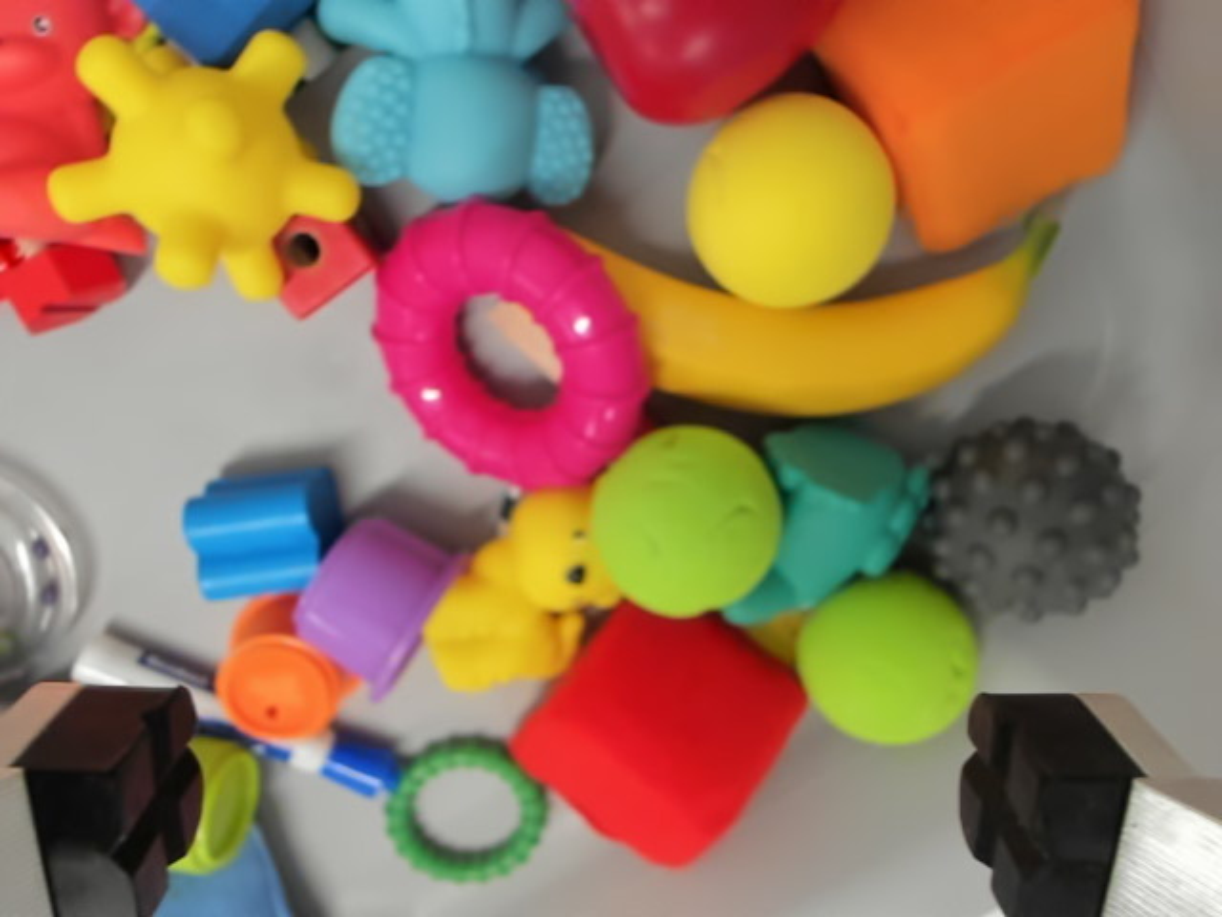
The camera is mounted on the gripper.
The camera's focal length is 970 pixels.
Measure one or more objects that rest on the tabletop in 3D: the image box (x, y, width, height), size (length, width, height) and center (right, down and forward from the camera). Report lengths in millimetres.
- gray spiky ball: [916, 418, 224, 201], [63, 54, 66], [135, 16, 326] mm
- purple cup: [294, 520, 174, 181], [44, 40, 57], [-78, 41, 334] mm
- blue marker: [73, 634, 330, 163], [122, 19, 18], [-137, 95, 370] mm

